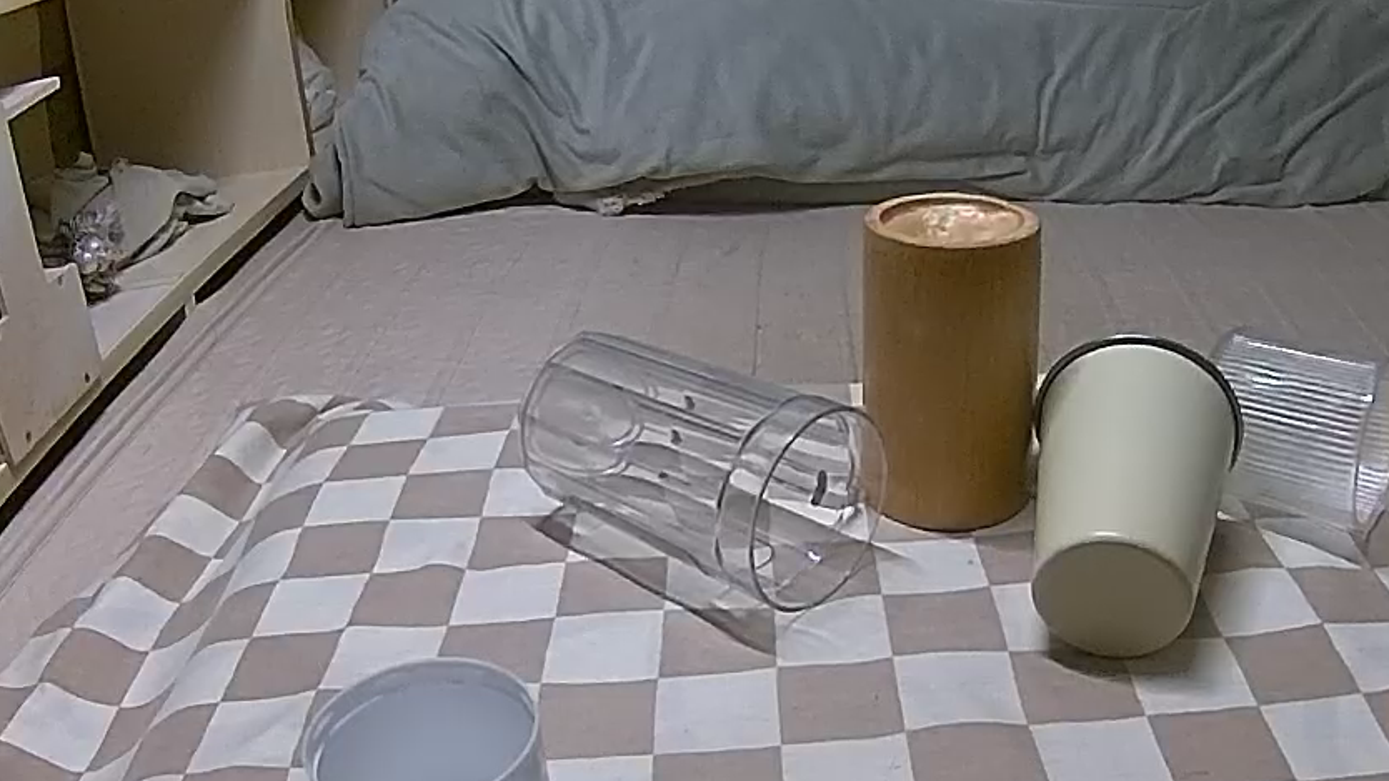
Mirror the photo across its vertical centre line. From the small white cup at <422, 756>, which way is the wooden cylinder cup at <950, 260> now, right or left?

left

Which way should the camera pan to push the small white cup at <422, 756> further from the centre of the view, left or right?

right

